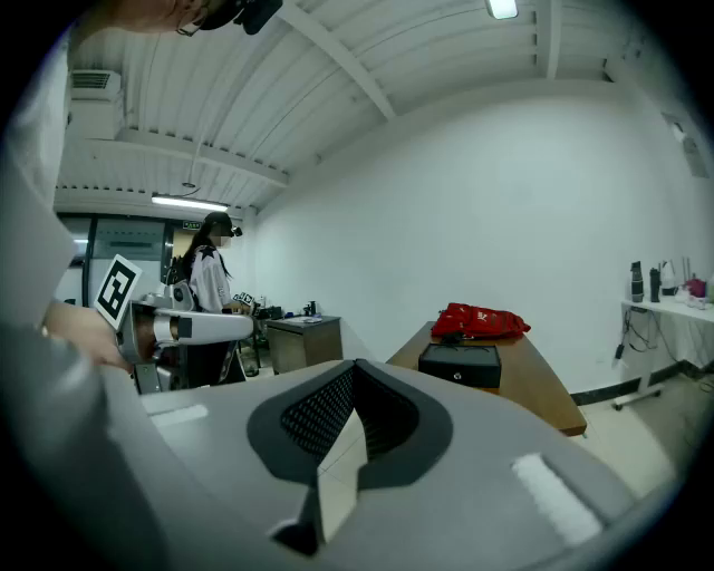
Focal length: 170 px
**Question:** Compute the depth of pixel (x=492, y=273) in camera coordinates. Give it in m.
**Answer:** 0.94 m

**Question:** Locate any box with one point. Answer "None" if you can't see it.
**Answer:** (x=460, y=365)

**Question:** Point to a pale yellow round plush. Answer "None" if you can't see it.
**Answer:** None

